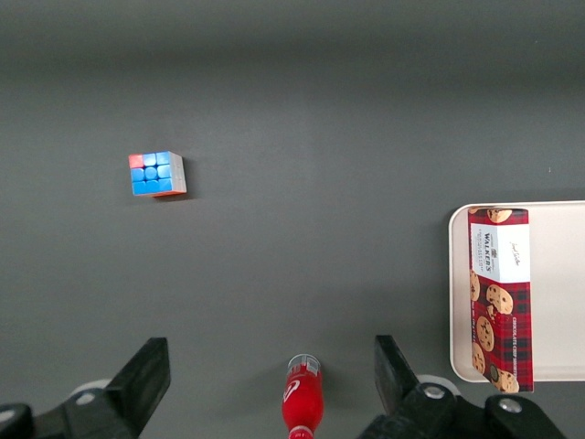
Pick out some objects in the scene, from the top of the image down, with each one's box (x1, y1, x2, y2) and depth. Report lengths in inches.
1. Rubik's cube: [129, 151, 186, 197], 19.0 in
2. white tray: [449, 201, 585, 382], 20.6 in
3. red cookie box: [468, 208, 534, 393], 17.5 in
4. red bottle: [282, 354, 324, 439], 16.0 in

